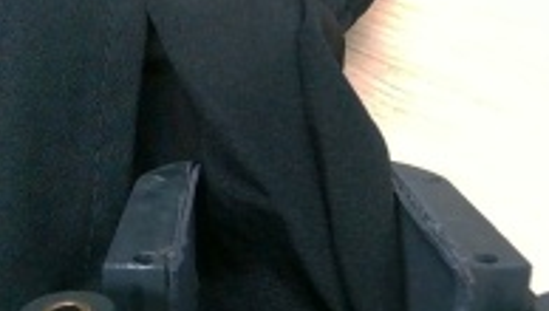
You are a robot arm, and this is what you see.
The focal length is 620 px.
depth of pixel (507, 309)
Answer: 7.5 cm
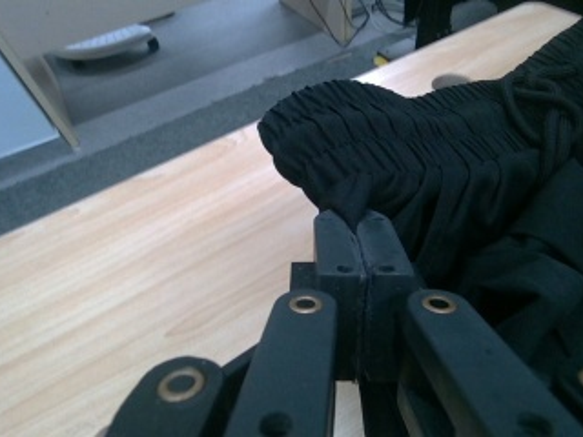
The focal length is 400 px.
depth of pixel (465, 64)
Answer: 48.3 cm
